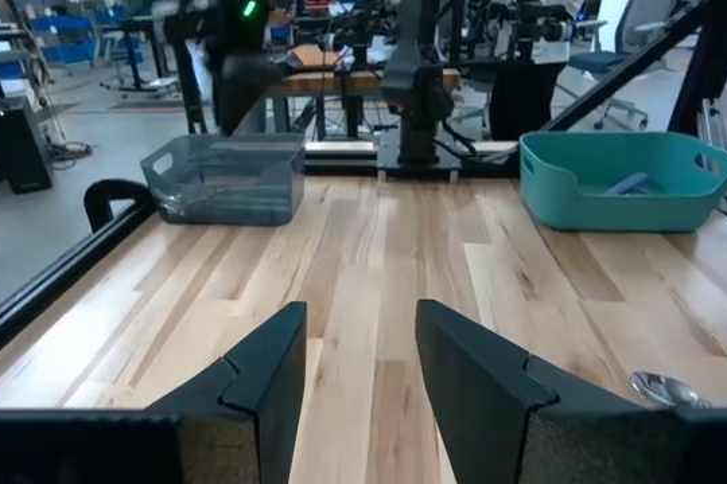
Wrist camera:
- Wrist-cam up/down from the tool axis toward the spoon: down
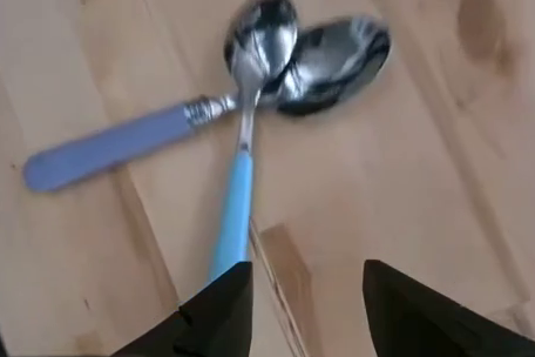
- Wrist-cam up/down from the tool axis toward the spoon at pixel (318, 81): up
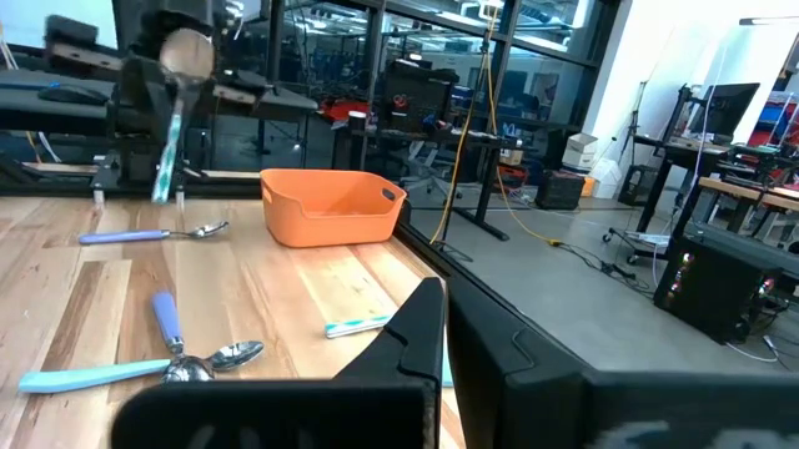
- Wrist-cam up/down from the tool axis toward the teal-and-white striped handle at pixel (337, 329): down
